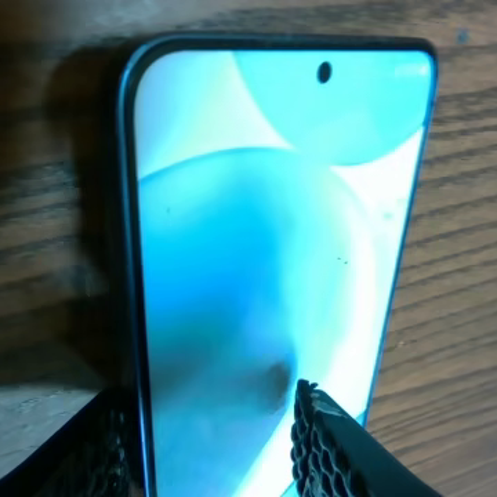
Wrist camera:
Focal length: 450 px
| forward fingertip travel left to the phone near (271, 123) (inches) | 0.4 |
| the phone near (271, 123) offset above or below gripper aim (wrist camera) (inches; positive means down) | -2.3 |
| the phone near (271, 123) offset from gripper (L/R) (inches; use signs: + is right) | +0.4 |
